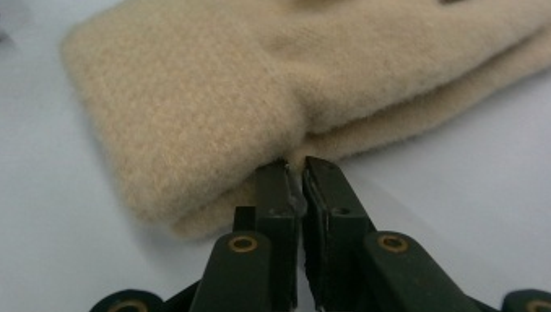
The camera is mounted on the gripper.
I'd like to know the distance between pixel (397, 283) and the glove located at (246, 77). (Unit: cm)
6.3 cm.
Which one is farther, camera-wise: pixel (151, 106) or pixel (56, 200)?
Pixel (56, 200).
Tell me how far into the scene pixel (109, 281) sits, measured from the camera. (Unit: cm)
10.8 cm.
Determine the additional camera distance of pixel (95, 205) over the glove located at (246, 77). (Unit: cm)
2.6 cm.
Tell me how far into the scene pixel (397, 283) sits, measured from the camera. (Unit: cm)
5.8 cm.
